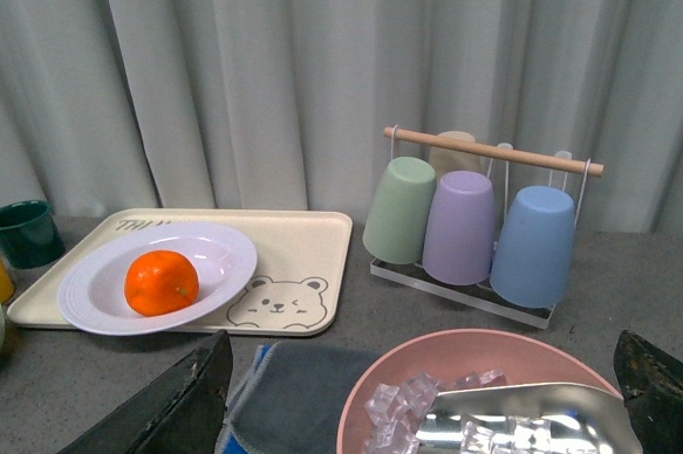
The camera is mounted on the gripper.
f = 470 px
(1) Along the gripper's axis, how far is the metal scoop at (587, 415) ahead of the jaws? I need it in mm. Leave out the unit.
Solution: 128
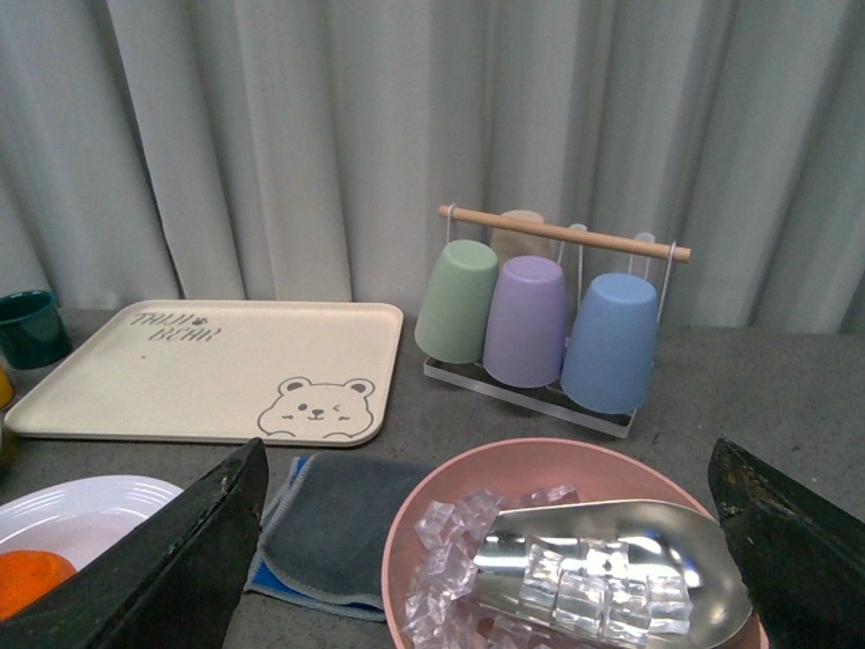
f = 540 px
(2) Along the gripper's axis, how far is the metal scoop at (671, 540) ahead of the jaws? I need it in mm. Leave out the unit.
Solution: 127
